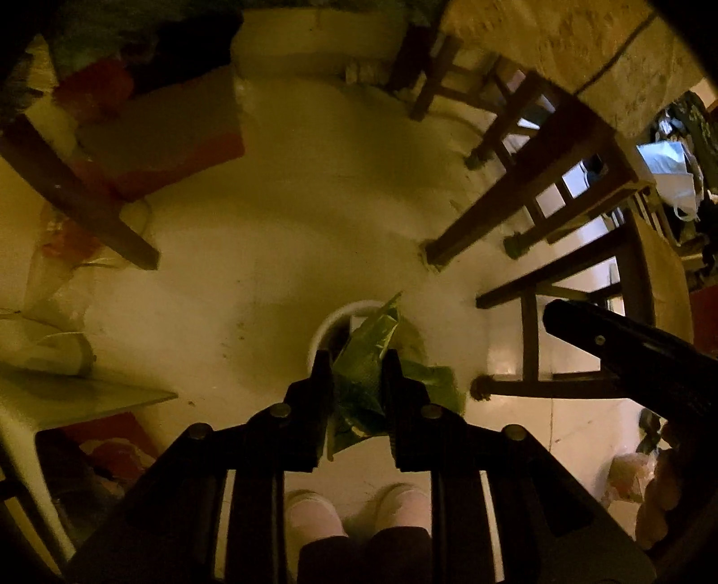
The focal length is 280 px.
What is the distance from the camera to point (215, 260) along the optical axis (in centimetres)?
49.7

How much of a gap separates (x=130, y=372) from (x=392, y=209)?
2.227ft

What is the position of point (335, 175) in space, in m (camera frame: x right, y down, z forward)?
(-0.053, -0.265, 0.604)

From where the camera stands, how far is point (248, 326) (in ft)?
1.58

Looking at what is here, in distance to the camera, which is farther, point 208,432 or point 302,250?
point 302,250

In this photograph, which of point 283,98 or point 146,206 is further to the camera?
point 283,98

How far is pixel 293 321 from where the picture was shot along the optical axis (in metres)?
0.50

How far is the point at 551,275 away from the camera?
1.269ft

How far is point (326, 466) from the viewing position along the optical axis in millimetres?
453

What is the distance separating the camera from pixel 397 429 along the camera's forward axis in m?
0.07

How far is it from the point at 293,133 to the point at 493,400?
821 mm

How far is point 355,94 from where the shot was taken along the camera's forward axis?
2.309 feet

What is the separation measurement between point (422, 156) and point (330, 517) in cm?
87.6

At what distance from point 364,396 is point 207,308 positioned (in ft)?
1.56

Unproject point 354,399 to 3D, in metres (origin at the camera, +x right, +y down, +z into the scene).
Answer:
(-0.001, 0.040, 0.096)

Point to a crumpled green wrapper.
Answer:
(368, 337)

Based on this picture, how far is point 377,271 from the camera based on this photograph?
56.5 cm

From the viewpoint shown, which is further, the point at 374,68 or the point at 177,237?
the point at 374,68
